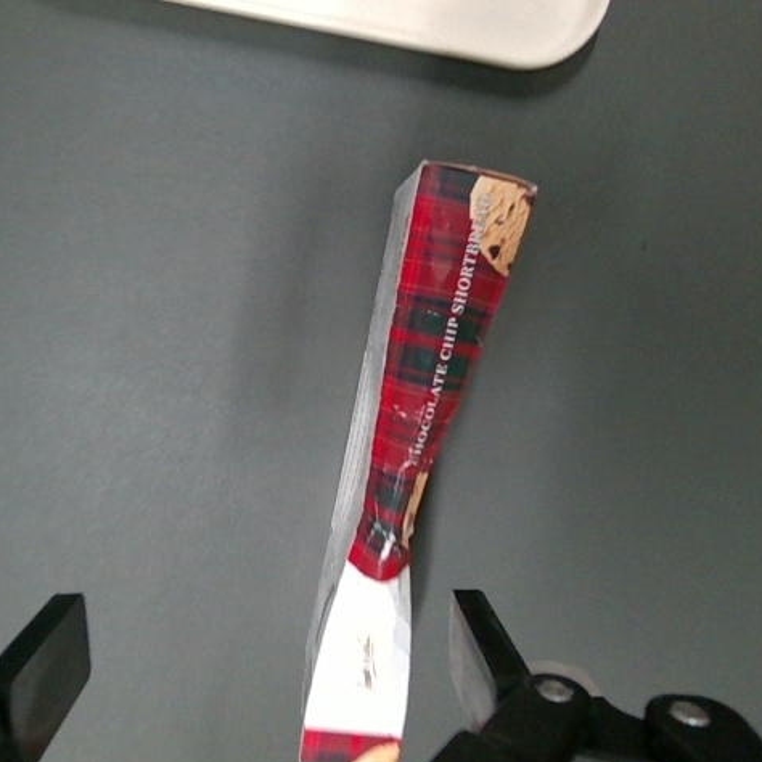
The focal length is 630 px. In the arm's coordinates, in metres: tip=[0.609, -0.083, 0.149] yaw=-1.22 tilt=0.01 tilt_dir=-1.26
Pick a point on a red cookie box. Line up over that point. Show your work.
Red cookie box: at (421, 449)
Going straight down, the gripper lands at: (280, 455)
Gap right in the picture ≈ 0.050 m
Gap up in the picture ≈ 0.024 m
Picture right, in the arm's axes = (cos(yaw), sin(yaw)) = (cos(-1.22), sin(-1.22)) = (0.344, -0.939)
Picture up, in the arm's axes = (-sin(yaw), cos(yaw)) = (0.939, 0.344)
Move = gap right × picture right + gap up × picture up = 0.050 × (0.344, -0.939) + 0.024 × (0.939, 0.344) = (0.040, -0.039) m
Target = tip + move = (0.609, -0.083) + (0.040, -0.039) = (0.649, -0.122) m
Distance to move = √(0.040² + (-0.039)²) = 0.056 m
Lined up before the move (within 0.02 m)? 0.056 ≥ 0.02, so no
